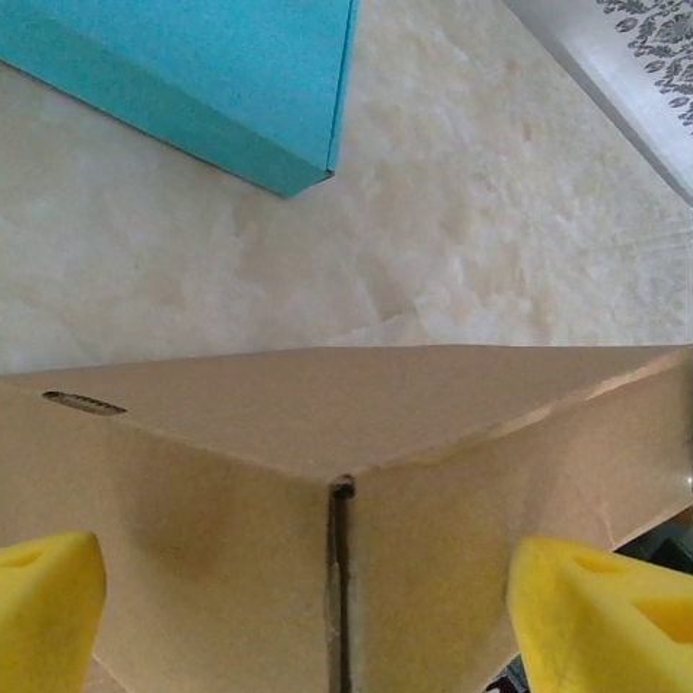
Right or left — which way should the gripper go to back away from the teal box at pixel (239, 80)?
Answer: right
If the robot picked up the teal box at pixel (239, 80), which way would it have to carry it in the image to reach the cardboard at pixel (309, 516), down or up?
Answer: down
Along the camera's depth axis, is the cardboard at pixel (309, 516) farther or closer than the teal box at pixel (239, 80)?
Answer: closer
